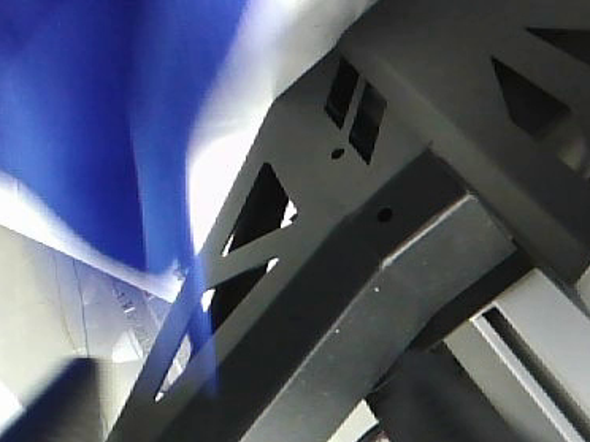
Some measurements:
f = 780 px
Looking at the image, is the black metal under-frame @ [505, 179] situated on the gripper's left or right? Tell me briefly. Looks like right.
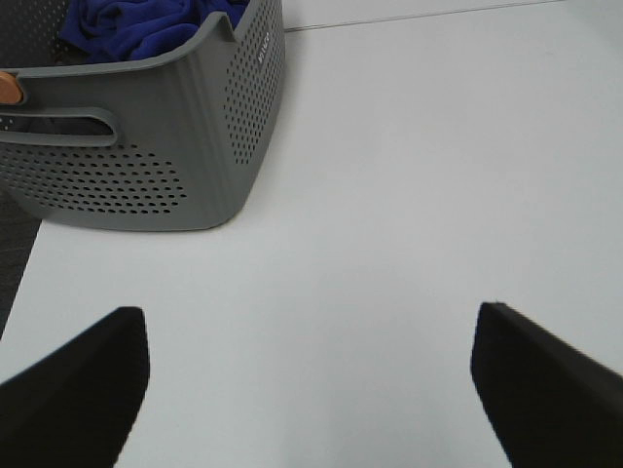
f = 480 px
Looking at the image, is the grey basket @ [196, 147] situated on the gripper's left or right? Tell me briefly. Looks like left.
